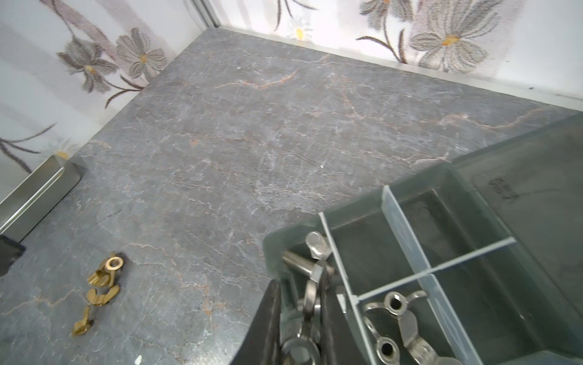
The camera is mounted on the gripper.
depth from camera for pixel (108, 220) 351 millimetres
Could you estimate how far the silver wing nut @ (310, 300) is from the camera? 87 millimetres
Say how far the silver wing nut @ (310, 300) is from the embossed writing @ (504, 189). 239 millimetres
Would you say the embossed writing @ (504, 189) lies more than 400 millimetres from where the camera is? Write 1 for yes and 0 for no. 0
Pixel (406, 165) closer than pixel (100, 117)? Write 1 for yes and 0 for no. 1
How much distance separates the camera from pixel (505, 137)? 242 millimetres
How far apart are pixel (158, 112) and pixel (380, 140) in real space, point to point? 465 millimetres
